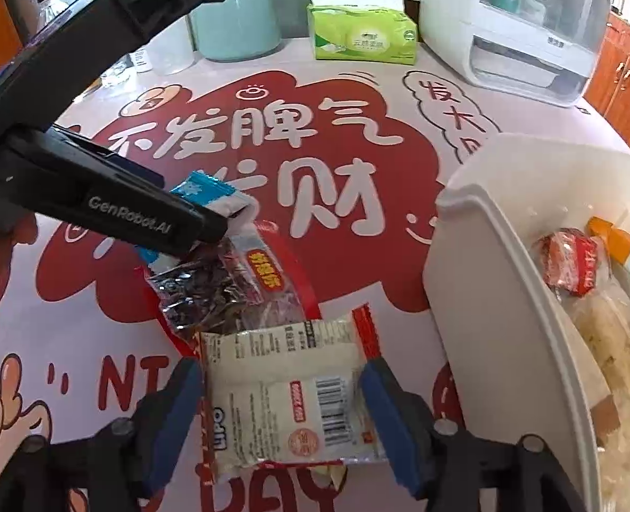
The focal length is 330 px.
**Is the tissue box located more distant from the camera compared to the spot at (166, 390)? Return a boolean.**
true

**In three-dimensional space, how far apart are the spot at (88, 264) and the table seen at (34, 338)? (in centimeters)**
approx. 6.4 cm

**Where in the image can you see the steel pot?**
I can't find the steel pot in this picture.

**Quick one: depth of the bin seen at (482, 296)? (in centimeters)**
approx. 10.6 cm

